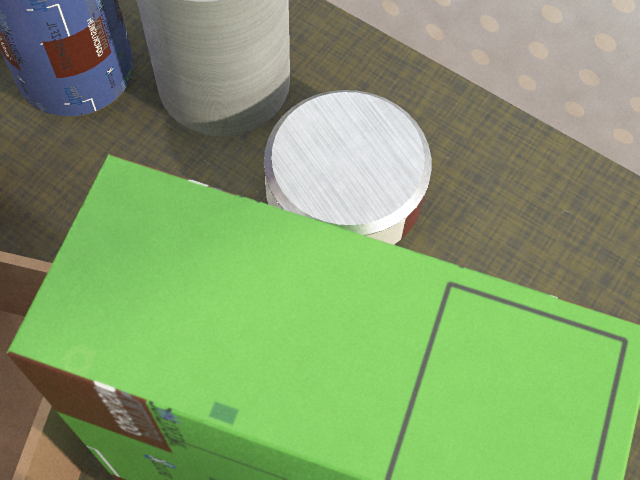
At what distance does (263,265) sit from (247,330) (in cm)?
1.9

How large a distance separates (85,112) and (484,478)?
35.8cm

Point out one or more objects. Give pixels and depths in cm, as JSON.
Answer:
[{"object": "can", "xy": [349, 164], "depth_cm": 48.6}]

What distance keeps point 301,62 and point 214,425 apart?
34.1 cm

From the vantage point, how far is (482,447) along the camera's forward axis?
24.6 centimetres

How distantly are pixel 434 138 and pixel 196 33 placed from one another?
15.2cm

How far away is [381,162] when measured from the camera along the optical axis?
0.486 meters

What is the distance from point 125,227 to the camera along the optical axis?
0.886 ft

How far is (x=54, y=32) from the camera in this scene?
0.466 metres

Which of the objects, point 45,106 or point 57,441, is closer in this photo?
point 57,441

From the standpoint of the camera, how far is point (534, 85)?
0.813 m

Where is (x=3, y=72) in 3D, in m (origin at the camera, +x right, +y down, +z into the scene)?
(-0.179, -0.095, 0.548)

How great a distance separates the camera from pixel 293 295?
26.2cm

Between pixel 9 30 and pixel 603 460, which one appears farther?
pixel 9 30

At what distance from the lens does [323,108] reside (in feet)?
1.639

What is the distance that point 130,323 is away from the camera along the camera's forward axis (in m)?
0.258

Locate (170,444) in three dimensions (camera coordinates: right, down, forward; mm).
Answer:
(-45, 61, 290)

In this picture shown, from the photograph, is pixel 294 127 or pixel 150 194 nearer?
pixel 150 194
